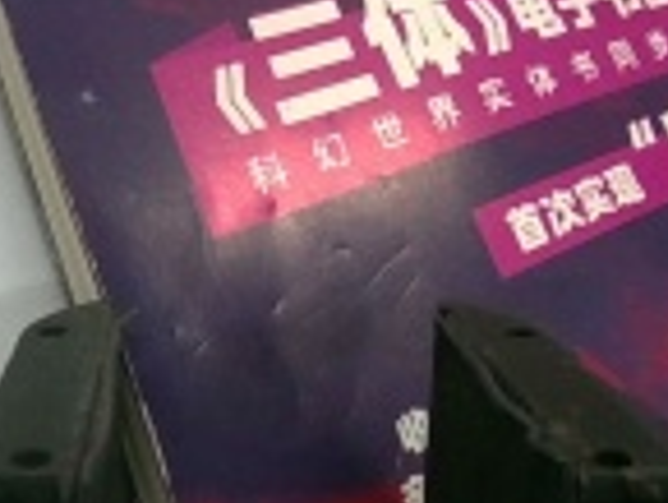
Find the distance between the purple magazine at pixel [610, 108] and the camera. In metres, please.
0.161 metres
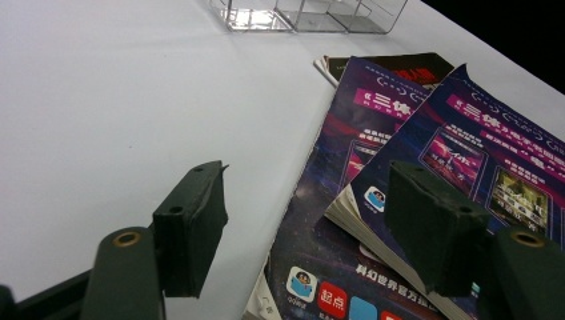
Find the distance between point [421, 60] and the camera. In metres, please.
0.353 metres
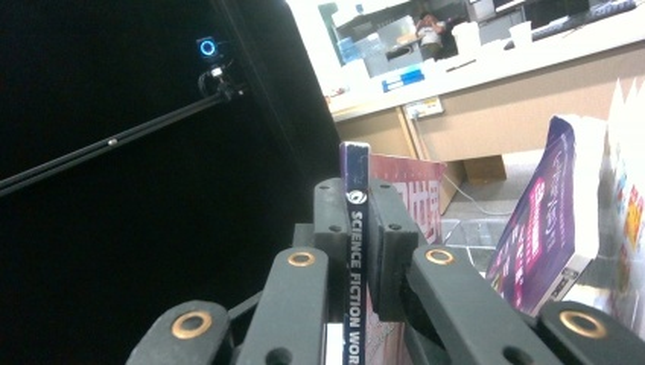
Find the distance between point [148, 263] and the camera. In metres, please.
1.217 metres
